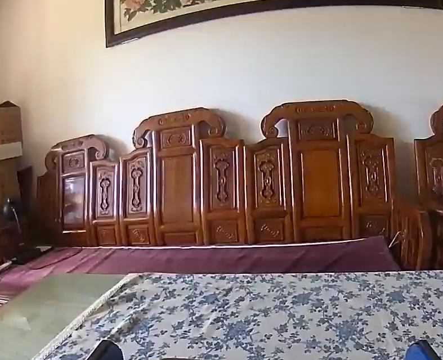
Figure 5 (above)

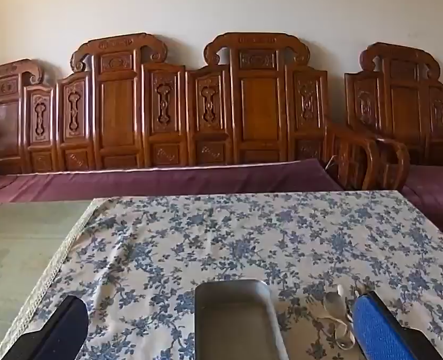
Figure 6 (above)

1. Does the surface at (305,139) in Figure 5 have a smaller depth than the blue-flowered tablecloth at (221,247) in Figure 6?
nope
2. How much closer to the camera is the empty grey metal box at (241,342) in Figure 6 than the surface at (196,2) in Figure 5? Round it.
1.2 metres
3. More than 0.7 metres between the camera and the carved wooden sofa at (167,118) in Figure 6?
yep
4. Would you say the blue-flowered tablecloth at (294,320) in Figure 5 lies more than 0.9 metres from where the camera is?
nope
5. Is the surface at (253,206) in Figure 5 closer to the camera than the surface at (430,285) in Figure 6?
nope
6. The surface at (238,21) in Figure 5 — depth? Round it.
around 1.7 metres
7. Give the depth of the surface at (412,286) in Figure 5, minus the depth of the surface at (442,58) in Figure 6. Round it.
-0.8 metres
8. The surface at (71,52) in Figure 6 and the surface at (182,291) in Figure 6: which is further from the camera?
the surface at (71,52) in Figure 6
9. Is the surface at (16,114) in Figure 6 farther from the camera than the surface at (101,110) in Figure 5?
nope
